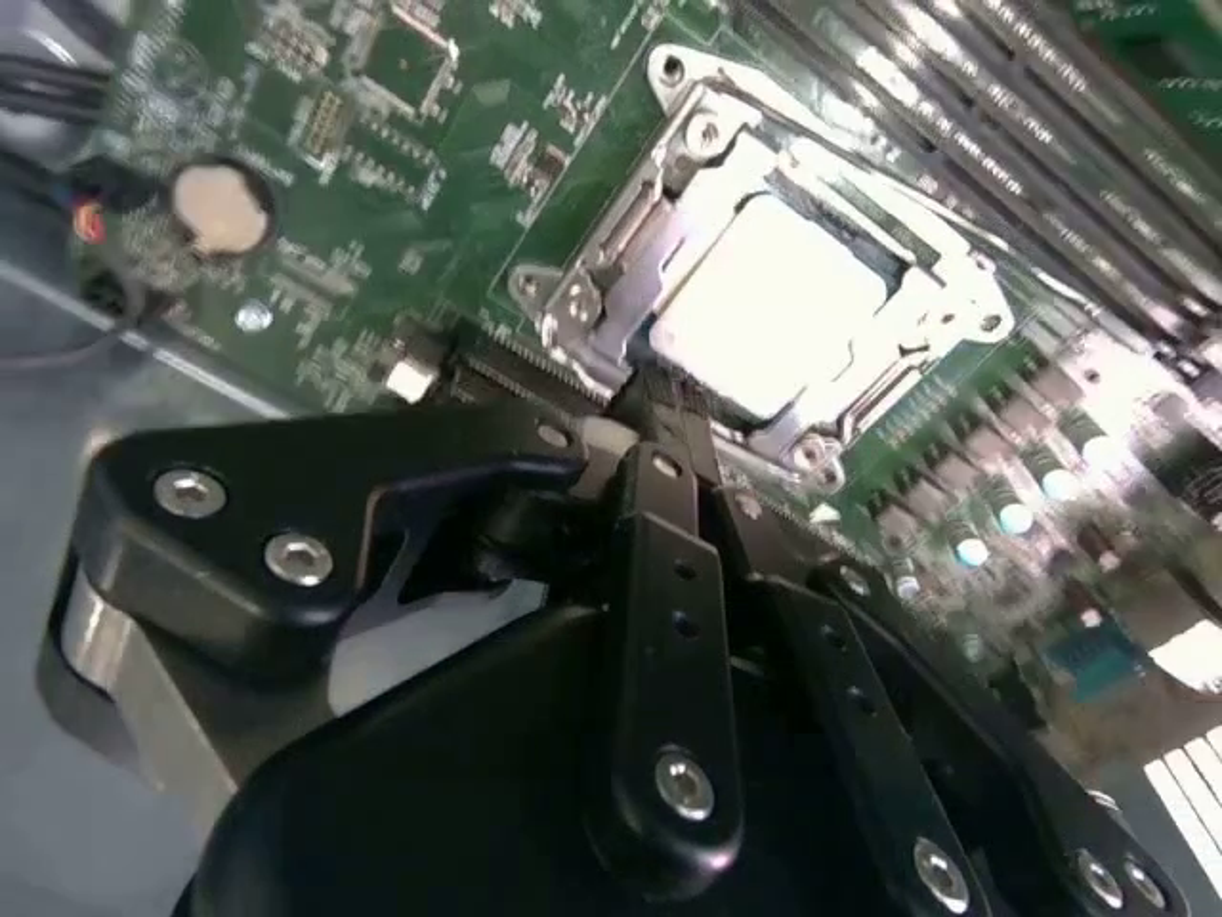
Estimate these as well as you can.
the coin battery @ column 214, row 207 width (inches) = 0.9
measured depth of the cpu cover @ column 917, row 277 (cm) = 16.6
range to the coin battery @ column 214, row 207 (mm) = 166
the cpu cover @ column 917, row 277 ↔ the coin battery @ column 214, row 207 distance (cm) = 15.6
